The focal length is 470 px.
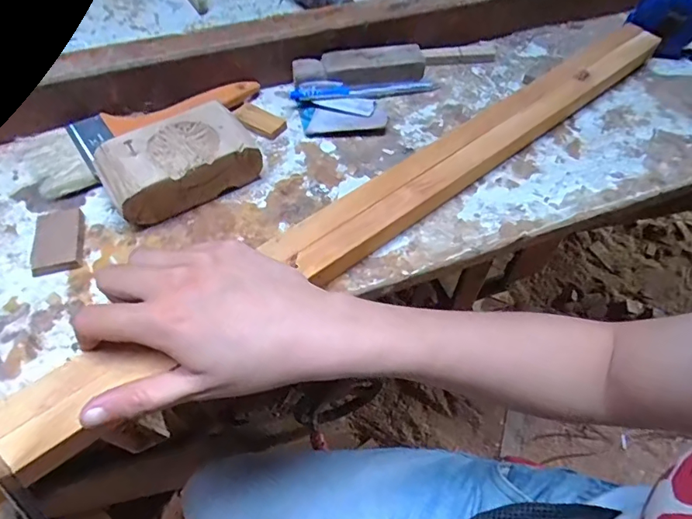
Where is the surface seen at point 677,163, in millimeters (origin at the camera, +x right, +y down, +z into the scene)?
(270, -78, 383)

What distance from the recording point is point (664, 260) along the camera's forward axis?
1305 millimetres

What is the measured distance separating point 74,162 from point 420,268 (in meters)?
0.265

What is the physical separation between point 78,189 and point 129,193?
0.072m

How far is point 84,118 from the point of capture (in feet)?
1.243

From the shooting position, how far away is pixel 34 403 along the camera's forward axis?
0.236m

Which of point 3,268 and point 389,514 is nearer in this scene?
point 3,268

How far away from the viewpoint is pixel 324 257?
0.959 ft

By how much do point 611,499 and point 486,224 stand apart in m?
0.244

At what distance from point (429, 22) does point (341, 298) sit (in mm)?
312

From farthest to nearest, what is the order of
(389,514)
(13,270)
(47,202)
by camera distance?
(389,514) > (47,202) > (13,270)

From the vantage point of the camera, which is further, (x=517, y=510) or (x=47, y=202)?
(x=517, y=510)

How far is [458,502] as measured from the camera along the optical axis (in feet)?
1.393

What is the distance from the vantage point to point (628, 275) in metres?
1.263

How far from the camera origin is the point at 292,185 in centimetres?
35.7

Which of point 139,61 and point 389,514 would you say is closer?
point 139,61

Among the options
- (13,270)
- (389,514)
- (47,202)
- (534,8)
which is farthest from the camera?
(534,8)

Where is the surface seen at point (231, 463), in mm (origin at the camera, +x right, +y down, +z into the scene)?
(-119, 213, 491)

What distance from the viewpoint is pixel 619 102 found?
1.406 feet

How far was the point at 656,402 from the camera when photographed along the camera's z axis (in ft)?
0.895

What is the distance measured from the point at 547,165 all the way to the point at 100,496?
90.5 centimetres

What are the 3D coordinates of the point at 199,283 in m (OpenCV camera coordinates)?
(-0.073, 0.012, 0.236)

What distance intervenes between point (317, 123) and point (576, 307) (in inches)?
41.43
